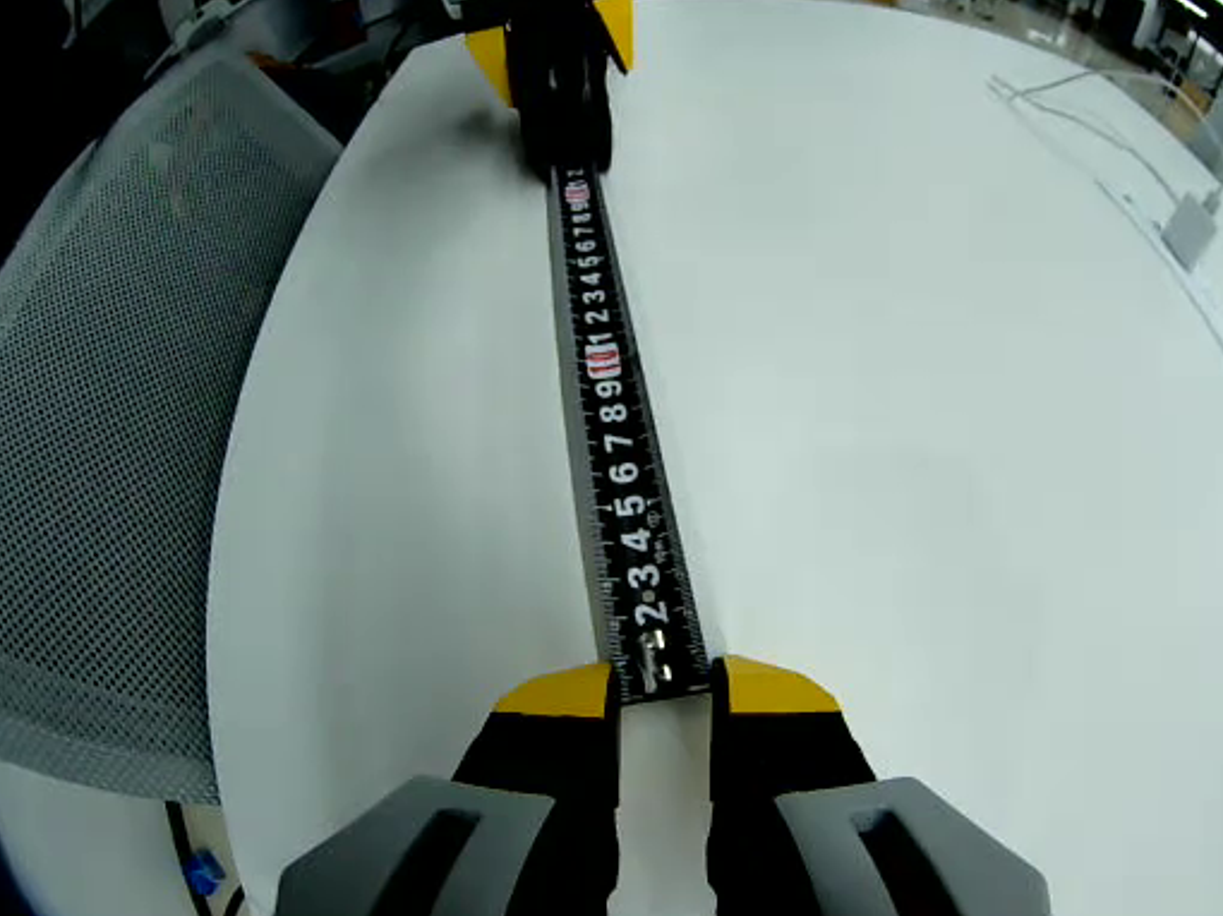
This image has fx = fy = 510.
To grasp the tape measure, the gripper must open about 26 millimeters.
